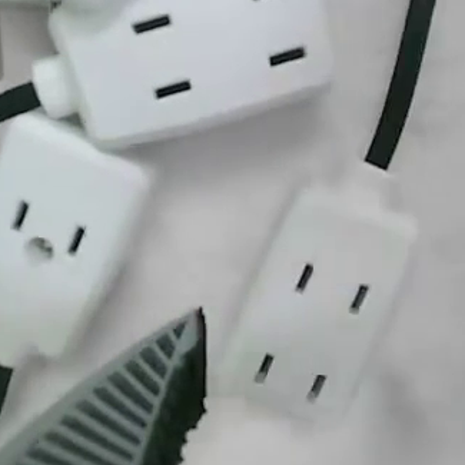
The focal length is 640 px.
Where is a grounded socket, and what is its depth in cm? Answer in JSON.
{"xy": [46, 231], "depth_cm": 14.0}
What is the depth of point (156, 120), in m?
0.13
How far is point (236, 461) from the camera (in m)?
0.18
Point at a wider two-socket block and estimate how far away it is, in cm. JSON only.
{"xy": [189, 35], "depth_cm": 12.7}
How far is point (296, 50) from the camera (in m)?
0.13
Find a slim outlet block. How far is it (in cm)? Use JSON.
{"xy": [315, 319], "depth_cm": 15.5}
